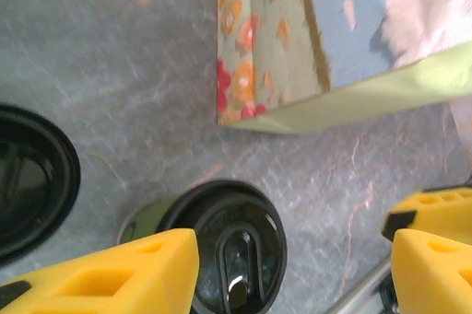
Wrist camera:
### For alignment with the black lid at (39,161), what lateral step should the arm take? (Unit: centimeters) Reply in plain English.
To line the gripper up with the black lid at (39,161), it needs to move 15.4 cm to the left.

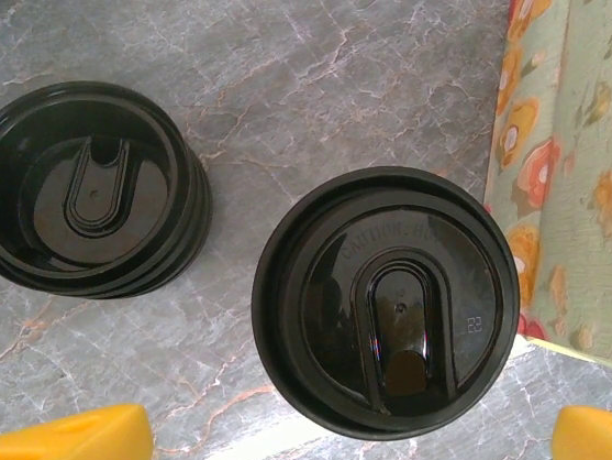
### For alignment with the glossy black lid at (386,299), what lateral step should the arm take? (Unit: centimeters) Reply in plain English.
To line the gripper up with the glossy black lid at (386,299), it needs to move 1.0 cm to the right.

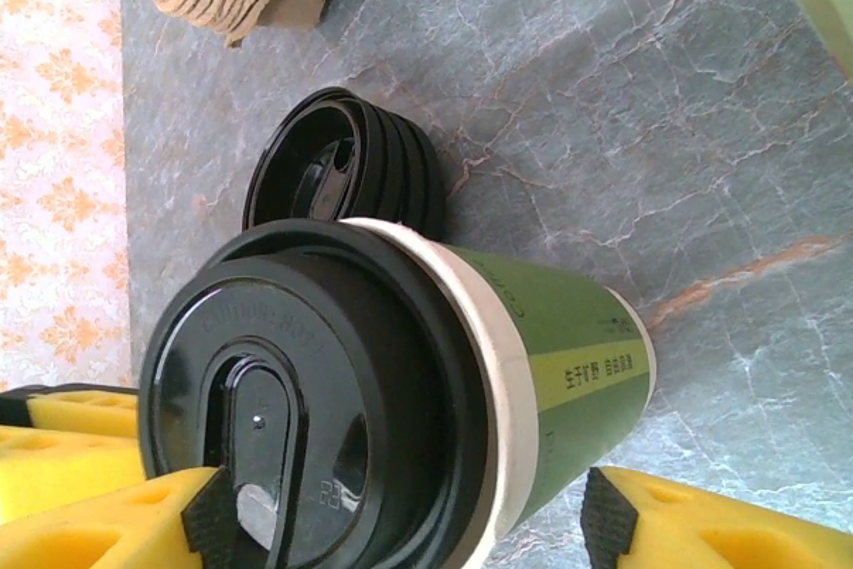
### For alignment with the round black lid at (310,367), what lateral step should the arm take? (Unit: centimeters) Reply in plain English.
To line the gripper up with the round black lid at (310,367), it needs to move 1.7 cm to the left.

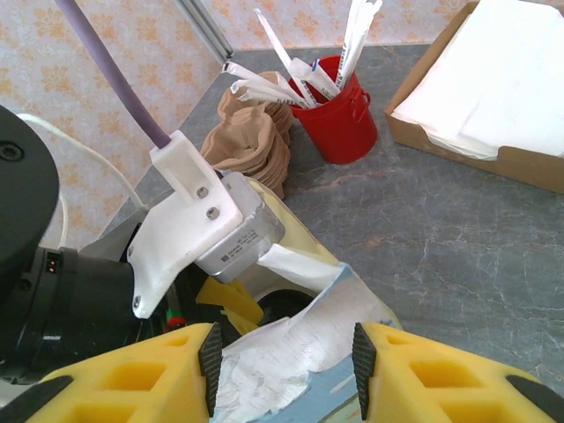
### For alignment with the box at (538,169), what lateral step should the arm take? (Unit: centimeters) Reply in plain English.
To line the gripper up with the box at (538,169), it needs to move 24.9 cm to the right.

